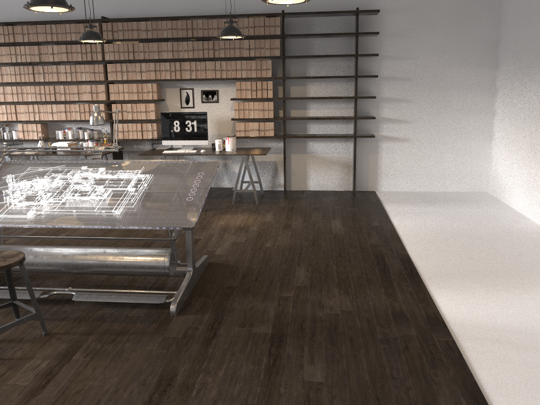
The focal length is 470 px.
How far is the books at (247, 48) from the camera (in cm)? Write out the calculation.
Endpoints: (246, 39), (246, 56)
Physical size ≈ 23.2 cm
Size in the image = 56 - 39 = 17 px
Depth = focal length × physical size / size in the image = 470 × 23.2 / 17 = 641.4 cm
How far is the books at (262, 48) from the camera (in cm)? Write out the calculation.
Endpoints: (262, 39), (262, 56)
Physical size ≈ 23.3 cm
Size in the image = 56 - 39 = 17 px
Depth = focal length × physical size / size in the image = 470 × 23.3 / 17 = 644.2 cm
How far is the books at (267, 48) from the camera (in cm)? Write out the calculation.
Endpoints: (267, 39), (267, 56)
Physical size ≈ 23.2 cm
Size in the image = 56 - 39 = 17 px
Depth = focal length × physical size / size in the image = 470 × 23.2 / 17 = 641.4 cm
